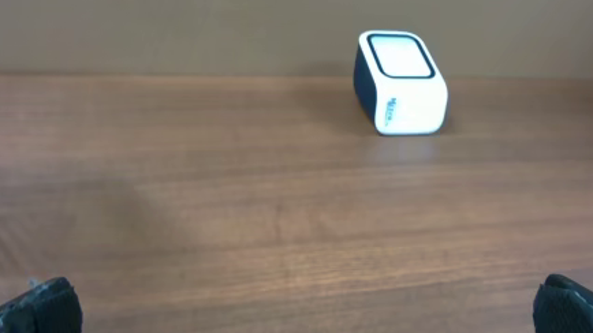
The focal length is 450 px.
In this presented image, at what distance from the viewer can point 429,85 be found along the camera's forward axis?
1.644 feet

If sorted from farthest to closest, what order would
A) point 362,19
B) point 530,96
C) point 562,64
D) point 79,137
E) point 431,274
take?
1. point 562,64
2. point 530,96
3. point 362,19
4. point 79,137
5. point 431,274

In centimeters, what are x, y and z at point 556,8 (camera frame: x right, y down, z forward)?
(39.8, -24.1, 65.0)

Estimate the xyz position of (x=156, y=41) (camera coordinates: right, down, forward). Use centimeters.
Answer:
(-18.5, -16.6, 58.3)

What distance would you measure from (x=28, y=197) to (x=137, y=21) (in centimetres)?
28.0

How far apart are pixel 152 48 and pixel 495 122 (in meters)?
0.466

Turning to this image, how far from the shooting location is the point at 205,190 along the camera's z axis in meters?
0.410

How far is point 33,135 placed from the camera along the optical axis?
462mm

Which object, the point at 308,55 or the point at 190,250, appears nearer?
the point at 190,250

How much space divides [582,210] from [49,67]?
2.131 ft

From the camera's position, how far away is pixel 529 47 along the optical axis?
684 mm

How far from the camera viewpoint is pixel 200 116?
522 millimetres

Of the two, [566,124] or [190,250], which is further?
[566,124]

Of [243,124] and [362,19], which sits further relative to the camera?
[362,19]

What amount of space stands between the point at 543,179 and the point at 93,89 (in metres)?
0.539

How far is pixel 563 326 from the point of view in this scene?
82mm

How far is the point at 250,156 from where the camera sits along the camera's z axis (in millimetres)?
462

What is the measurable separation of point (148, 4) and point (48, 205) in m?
0.296

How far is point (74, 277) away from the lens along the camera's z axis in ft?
1.044

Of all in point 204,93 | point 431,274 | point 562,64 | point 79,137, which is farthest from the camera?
point 562,64

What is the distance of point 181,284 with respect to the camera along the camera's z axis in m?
0.322

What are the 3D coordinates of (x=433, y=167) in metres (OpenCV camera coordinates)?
(0.148, 0.001, 0.473)

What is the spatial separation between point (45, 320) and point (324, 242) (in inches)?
11.59
